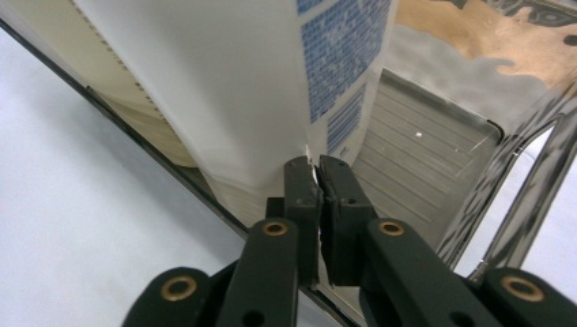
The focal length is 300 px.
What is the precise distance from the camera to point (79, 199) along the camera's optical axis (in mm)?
185

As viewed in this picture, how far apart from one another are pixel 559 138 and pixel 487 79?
0.240ft

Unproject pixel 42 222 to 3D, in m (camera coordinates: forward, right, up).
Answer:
(0.180, -0.150, -0.037)

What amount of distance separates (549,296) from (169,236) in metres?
0.165

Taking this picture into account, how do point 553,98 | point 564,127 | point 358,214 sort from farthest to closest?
point 553,98
point 564,127
point 358,214

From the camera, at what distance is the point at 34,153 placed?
20.3 cm

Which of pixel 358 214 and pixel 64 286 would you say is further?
pixel 64 286

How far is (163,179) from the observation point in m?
0.186

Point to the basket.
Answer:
(206, 185)

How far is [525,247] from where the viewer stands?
0.271ft

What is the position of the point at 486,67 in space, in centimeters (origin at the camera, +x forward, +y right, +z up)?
(16.1, 10.9, 5.2)

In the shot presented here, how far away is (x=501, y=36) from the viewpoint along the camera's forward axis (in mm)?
146

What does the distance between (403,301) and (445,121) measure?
164 millimetres

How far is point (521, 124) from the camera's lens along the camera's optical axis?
0.531 feet

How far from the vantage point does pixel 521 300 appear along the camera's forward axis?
0.050 m

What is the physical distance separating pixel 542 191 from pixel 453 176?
8.3 centimetres

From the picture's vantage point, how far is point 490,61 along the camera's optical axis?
0.517ft

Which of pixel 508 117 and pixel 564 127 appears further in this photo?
pixel 508 117
